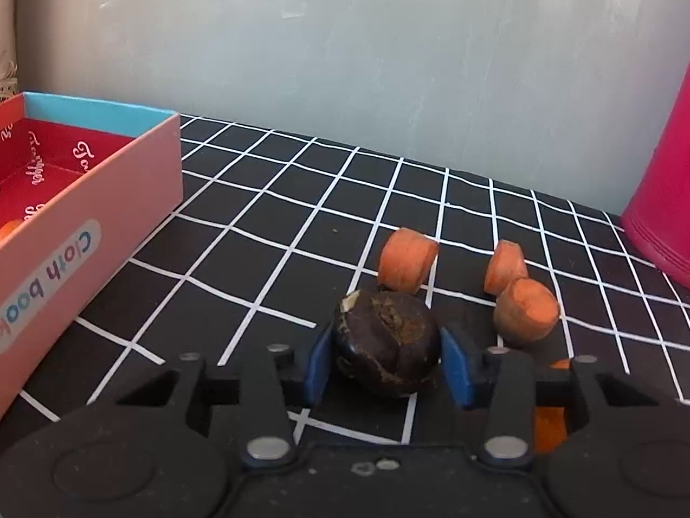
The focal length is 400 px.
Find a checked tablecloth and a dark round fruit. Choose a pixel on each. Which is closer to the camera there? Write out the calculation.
Checked tablecloth: pixel (268, 215), depth ≈ 23.5 cm
Dark round fruit: pixel (386, 343), depth ≈ 12.1 cm
Depths: 12.1 < 23.5
Answer: dark round fruit
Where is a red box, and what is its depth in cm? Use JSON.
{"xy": [86, 199], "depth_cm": 13.3}
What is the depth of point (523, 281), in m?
0.184
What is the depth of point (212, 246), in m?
0.201
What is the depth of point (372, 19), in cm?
31.5
